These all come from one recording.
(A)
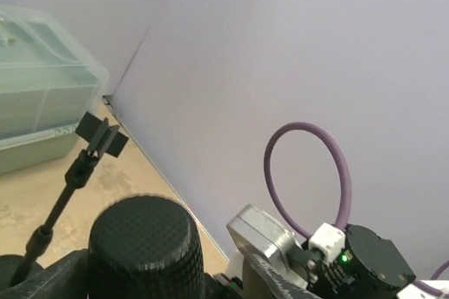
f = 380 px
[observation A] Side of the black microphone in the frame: left.
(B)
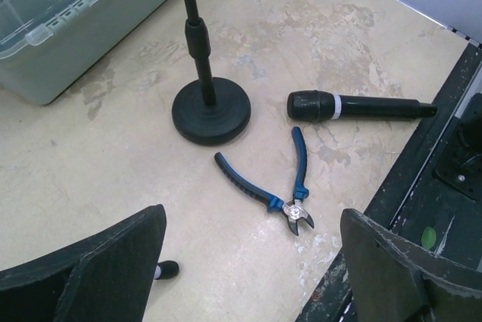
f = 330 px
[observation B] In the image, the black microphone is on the right.
